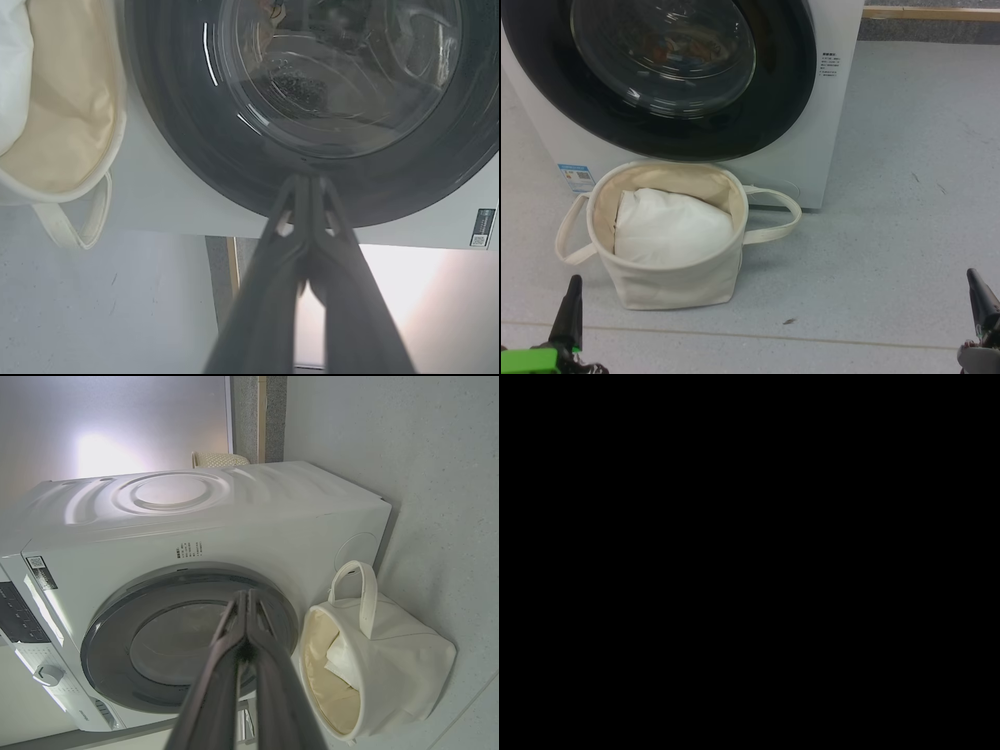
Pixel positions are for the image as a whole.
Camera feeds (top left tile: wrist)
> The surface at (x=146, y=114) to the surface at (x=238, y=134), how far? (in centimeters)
14 centimeters.
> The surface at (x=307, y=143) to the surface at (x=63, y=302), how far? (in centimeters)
60 centimeters.
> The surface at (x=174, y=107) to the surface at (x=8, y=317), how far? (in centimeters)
46 centimeters.
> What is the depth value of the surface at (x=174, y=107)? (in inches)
20 inches.
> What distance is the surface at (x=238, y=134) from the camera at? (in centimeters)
52 centimeters.
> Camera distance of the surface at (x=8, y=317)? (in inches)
28 inches.
